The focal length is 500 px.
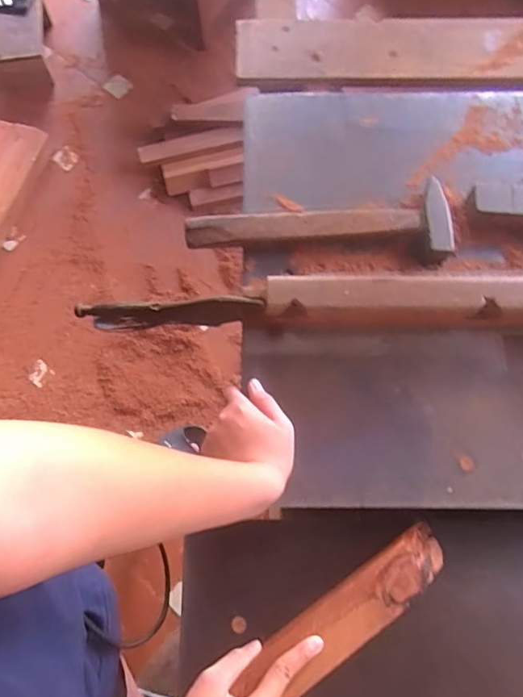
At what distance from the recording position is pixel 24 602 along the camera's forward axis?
315mm

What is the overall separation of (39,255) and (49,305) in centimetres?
15.2

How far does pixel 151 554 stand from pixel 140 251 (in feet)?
2.701

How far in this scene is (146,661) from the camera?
43.43 inches

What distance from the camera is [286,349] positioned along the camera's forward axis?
541mm

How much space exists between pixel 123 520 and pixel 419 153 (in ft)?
1.802

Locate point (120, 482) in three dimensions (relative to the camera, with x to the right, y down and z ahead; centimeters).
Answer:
(-7.9, 7.6, 27.8)

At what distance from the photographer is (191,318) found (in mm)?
562

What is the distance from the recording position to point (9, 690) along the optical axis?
269 millimetres

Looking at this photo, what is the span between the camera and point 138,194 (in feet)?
4.941

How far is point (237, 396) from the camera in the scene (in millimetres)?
500

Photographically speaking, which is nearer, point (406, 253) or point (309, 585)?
point (309, 585)

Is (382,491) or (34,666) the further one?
(382,491)

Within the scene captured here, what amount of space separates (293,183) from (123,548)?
0.456 m

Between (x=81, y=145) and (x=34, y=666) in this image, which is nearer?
(x=34, y=666)

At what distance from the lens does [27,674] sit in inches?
11.43

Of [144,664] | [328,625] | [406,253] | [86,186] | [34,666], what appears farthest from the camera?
[86,186]

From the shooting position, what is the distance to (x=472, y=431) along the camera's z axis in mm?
513

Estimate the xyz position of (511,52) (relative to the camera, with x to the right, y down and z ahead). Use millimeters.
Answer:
(330, -390, 686)

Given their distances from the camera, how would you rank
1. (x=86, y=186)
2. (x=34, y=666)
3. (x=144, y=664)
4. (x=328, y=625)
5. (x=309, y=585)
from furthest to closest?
1. (x=86, y=186)
2. (x=144, y=664)
3. (x=309, y=585)
4. (x=328, y=625)
5. (x=34, y=666)

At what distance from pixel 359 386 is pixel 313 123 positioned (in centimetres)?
33.5

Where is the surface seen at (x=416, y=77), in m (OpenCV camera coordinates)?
(0.201, -0.351, 0.669)

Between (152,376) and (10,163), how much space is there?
0.771 m
